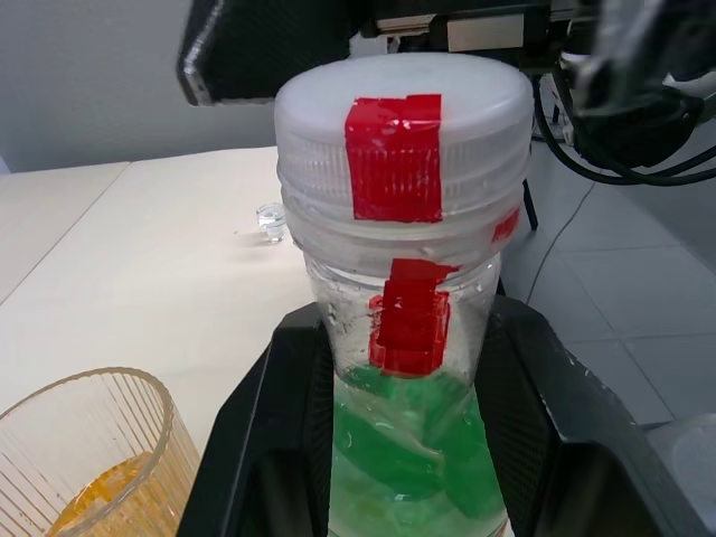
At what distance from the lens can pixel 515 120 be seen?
0.055m

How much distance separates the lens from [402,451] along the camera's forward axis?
0.088 metres

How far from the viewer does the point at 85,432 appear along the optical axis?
169 mm

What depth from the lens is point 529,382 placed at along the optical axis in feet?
0.204

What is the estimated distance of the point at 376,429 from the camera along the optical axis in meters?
0.087

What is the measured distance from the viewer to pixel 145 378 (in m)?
0.170

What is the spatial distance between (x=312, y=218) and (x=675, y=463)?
38.1 cm

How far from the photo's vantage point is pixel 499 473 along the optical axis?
0.076 metres

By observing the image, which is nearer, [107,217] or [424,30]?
[424,30]

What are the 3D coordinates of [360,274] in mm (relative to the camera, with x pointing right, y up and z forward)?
(0, -1, 63)

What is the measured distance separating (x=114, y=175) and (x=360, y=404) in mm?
621

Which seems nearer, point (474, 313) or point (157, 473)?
point (474, 313)

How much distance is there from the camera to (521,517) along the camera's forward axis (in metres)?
0.066

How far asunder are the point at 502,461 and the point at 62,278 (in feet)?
1.427

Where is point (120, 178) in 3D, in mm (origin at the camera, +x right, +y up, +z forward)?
(-312, 117, 577)

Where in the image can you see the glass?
[91,448]

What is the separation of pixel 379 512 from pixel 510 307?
53 millimetres

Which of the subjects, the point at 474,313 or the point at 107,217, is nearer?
the point at 474,313
